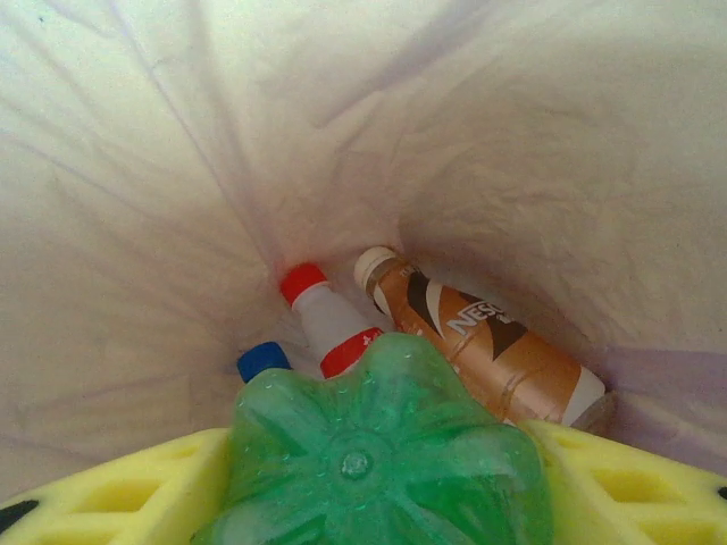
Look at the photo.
distance camera the brown bottle at (489, 342)
approx. 216 millimetres

How far is the spot at pixel (376, 462) from where the picture was taken?
approx. 72 millimetres

Please give distance of the spot at pixel (587, 464) from the spot at pixel (493, 58).
approx. 97 millimetres

how far is the green bottle at (381, 455) from the spot at pixel (517, 168) in real life
approx. 118 millimetres

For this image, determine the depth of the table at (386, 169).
not visible

